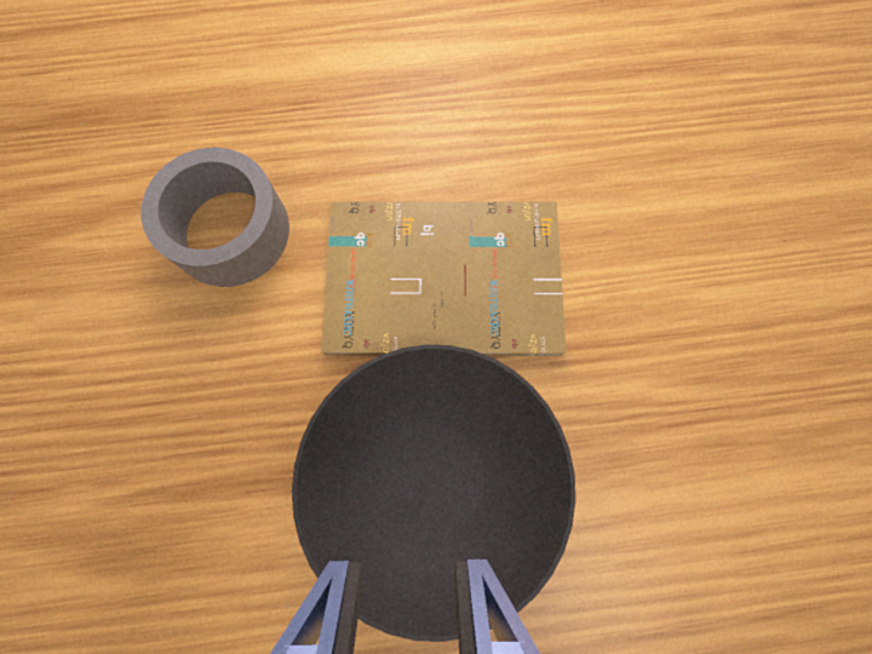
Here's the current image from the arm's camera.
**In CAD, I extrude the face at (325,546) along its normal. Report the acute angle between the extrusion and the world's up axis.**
65°

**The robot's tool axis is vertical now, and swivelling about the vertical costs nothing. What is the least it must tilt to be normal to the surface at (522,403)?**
65°

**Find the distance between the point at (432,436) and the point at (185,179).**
28.8 cm

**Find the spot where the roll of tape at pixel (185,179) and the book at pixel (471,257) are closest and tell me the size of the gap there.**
3.7 cm

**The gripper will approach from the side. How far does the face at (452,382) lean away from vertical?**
39°

